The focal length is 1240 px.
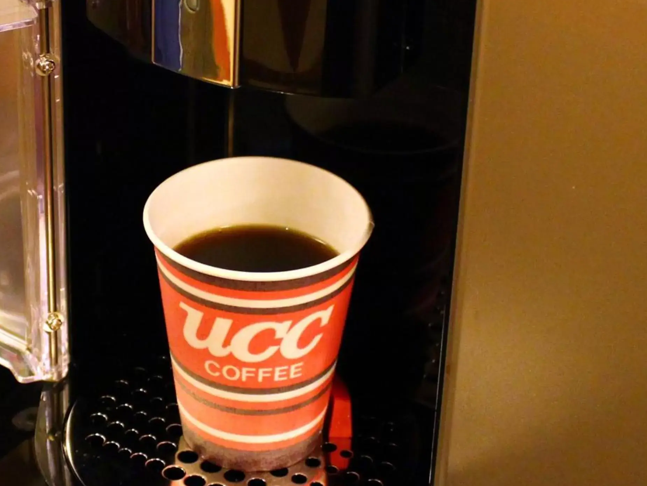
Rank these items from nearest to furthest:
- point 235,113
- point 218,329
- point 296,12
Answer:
1. point 296,12
2. point 218,329
3. point 235,113

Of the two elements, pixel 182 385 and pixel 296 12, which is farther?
pixel 182 385

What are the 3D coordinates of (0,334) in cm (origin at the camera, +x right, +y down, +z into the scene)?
(-15, 4, 56)

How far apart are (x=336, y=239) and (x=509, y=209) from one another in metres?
0.11

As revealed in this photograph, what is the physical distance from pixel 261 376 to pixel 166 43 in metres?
0.14

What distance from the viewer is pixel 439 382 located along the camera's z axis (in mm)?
475

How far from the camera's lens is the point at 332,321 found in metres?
0.49

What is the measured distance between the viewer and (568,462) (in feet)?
1.51

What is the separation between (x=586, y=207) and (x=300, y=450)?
17 centimetres

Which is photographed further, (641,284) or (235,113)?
(235,113)

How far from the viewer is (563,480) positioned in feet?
1.52

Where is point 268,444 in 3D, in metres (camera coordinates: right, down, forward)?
(-0.02, 0.08, 0.51)

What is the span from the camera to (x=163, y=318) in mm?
589

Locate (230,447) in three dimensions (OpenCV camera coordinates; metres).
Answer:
(-0.04, 0.08, 0.51)

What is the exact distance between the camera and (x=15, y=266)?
555mm

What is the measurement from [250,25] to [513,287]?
13cm

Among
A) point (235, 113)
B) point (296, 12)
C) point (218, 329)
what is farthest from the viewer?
point (235, 113)

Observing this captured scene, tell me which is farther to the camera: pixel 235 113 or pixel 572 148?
pixel 235 113

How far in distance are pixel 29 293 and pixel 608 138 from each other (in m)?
0.27

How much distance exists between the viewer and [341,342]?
565 mm

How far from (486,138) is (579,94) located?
0.12 feet

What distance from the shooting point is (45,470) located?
1.70ft

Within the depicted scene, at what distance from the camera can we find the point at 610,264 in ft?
1.40
